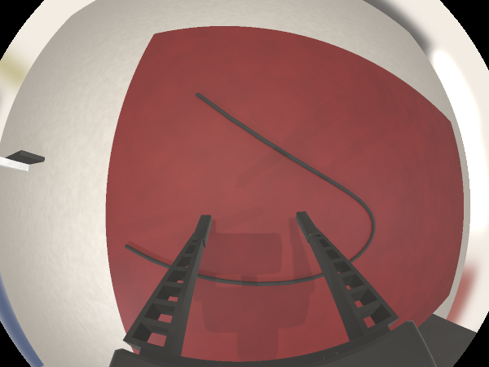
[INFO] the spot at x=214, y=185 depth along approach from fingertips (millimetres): 40
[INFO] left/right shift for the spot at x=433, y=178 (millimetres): right 441
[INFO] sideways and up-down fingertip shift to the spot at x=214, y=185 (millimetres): left 41, then up 16
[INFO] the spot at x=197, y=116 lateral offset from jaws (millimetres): left 65
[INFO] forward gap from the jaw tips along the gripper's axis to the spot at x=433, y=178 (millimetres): 75
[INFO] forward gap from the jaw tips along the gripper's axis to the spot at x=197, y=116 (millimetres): 78
